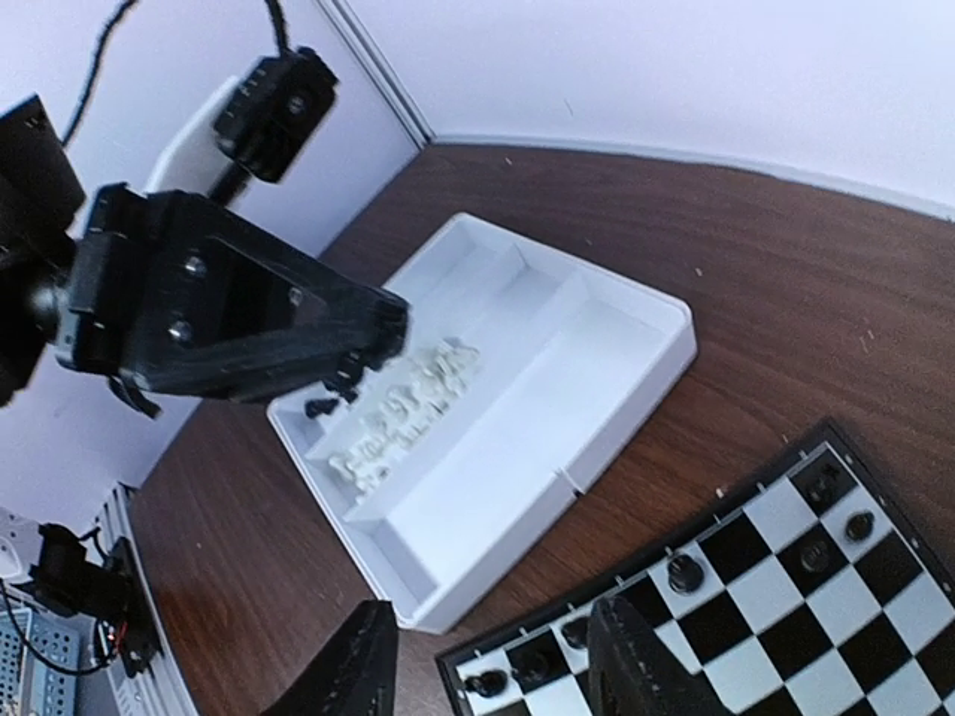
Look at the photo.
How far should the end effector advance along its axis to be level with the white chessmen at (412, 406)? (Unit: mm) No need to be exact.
301

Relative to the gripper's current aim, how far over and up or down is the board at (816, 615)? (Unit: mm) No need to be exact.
167 to the right, 113 down

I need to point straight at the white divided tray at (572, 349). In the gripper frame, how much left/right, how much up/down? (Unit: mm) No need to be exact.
64 to the right, 63 down

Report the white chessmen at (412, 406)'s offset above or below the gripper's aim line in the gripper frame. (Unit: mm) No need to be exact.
119 down

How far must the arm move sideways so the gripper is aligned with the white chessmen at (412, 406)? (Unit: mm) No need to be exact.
63 to the left

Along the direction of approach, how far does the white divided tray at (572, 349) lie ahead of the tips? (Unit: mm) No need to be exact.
289

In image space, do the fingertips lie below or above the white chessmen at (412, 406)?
below

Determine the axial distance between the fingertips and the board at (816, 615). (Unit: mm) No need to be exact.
64

